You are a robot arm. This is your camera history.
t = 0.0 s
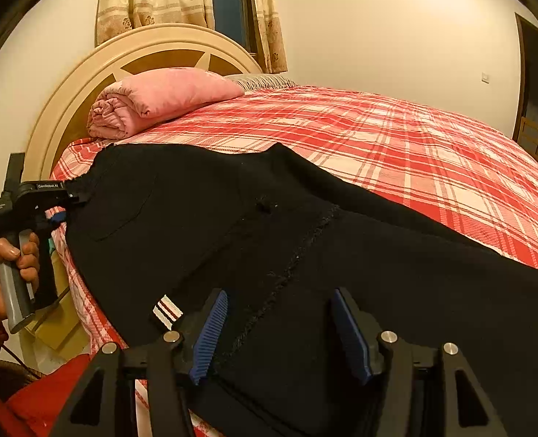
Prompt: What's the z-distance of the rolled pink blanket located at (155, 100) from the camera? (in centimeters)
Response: 53.5 cm

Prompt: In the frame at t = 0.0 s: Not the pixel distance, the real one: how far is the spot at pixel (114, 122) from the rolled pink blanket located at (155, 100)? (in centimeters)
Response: 16.7 cm

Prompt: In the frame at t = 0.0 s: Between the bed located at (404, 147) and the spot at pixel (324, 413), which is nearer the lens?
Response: the spot at pixel (324, 413)

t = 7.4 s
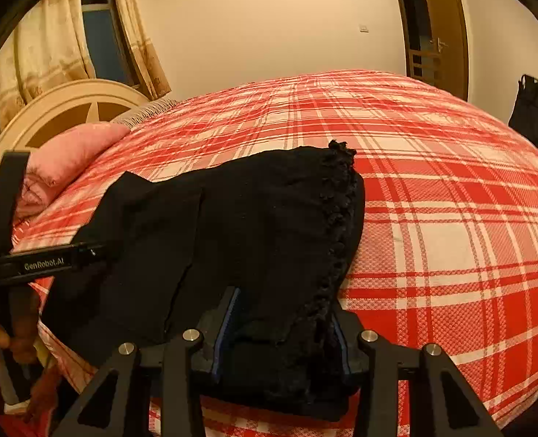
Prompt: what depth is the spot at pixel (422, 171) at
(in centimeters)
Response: 18.9 cm

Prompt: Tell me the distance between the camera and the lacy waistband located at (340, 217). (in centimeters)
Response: 12.5 cm

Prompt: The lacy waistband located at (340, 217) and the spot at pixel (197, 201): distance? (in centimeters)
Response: 10.1 cm

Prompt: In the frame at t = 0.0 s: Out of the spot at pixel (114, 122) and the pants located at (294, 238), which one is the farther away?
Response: the spot at pixel (114, 122)

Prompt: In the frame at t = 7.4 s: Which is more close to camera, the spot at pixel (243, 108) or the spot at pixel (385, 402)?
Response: the spot at pixel (385, 402)

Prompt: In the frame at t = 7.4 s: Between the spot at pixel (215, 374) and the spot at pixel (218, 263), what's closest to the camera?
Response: the spot at pixel (215, 374)

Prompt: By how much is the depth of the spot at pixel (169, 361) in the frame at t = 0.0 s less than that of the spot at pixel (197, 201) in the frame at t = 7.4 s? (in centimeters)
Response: 10.3 cm

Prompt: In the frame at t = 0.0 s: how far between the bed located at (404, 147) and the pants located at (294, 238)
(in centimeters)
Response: 30.6 cm

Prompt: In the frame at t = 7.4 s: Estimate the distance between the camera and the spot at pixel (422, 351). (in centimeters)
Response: 5.8 cm

